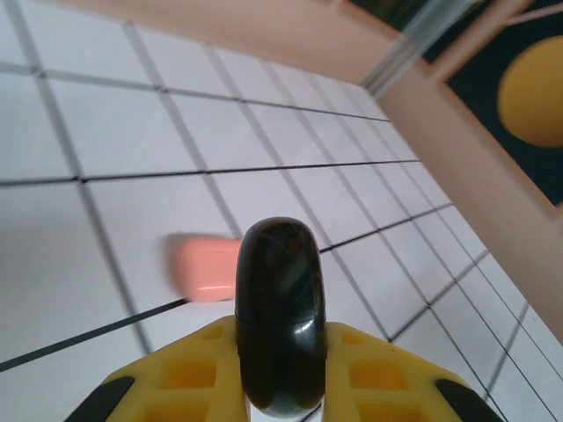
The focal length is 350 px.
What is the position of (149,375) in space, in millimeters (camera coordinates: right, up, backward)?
(-25, -31, -66)

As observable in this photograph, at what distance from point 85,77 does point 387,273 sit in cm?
34.0

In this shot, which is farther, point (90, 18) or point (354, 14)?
point (354, 14)

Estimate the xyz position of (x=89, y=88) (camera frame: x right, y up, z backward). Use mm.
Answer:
(-154, 101, -278)

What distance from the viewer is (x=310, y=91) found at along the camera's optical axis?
54.0cm

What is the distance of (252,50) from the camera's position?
1.684 feet

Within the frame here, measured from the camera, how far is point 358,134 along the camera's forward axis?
55.7 centimetres

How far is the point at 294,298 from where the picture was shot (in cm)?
7.4

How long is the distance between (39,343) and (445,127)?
73.0 centimetres

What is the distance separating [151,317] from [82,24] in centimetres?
28.4

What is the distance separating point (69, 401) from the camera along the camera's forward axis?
0.527 ft

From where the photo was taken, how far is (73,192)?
220 millimetres

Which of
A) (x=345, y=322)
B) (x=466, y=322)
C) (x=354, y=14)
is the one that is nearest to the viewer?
(x=345, y=322)

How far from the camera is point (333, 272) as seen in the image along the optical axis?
32.5 cm

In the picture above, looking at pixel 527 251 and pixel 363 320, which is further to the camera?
pixel 527 251

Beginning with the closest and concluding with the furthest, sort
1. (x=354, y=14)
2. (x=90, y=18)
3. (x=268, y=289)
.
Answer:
(x=268, y=289) → (x=90, y=18) → (x=354, y=14)

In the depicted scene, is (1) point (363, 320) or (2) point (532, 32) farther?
(2) point (532, 32)

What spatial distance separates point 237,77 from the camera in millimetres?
430

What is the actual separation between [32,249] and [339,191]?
312 millimetres

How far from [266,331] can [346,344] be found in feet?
0.06

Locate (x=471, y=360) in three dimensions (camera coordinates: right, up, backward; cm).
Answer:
(20.7, -16.0, -37.3)

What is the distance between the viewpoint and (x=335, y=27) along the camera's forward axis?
1.895ft

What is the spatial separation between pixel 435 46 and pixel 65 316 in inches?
30.13
